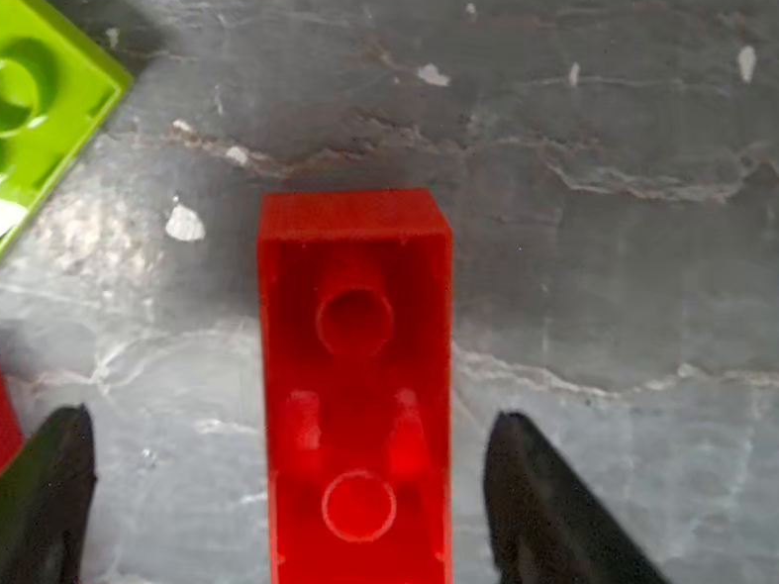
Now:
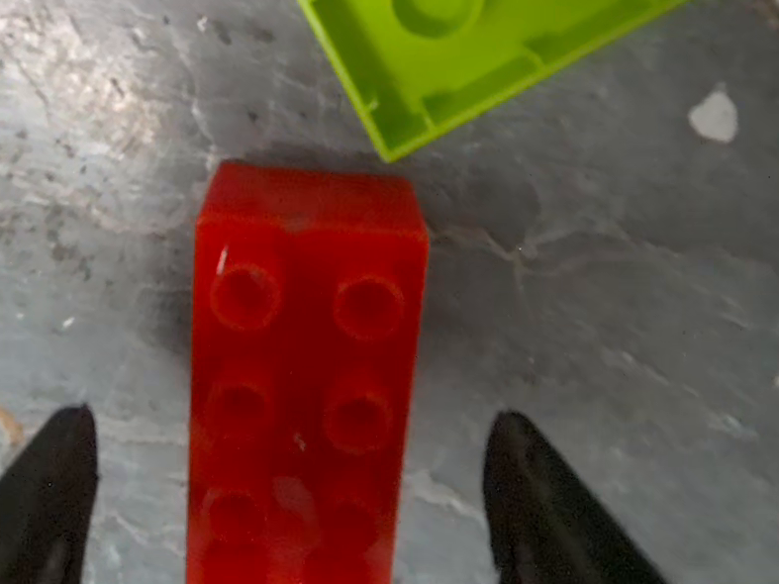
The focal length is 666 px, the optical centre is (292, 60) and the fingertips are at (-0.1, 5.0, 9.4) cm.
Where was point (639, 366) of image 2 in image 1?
[227, 425]
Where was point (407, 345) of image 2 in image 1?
out of view
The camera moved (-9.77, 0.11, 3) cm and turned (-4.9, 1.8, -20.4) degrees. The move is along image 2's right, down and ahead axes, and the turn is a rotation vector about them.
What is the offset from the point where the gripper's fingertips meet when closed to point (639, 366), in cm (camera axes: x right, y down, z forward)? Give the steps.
Same point in image 1: (227, 425)
Lens distortion: small
Without the rotation = (227, 425) rotated by (4.9, -1.8, 20.4) degrees = (100, 310)
Shift in x = 100 - 639 = -539 px
Pixels from centre = 100 - 292 = -192 px
Depth = (focal length * move right - pixels from centre * move ahead) / shift = (666 * (-9.77) - (-192) * 3) / (-539) = (-6506.82 - (-576)) / (-539) = -5930.82 / (-539) = 11.0 cm
Right of the camera ~ 5.8 cm
Down from the camera ~ 4.8 cm
Offset = (right, down, depth) - fingertips = (5.8, 4.8, 11.0) - (-0.1, 5.0, 9.4) = (5.9, -0.2, 1.6) cm
Between the fingers? no
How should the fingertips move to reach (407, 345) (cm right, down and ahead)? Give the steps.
Same point in image 1: out of view, so can't triangulate
Depth ~ 9.0 cm
Right of the camera ~ 1.6 cm
Down from the camera ~ 3.6 cm
Offset = (right, down, depth) - fingertips = (1.6, 3.6, 9.0) - (-0.1, 5.0, 9.4) = (1.7, -1.4, -0.4) cm
Between the fingers? maybe
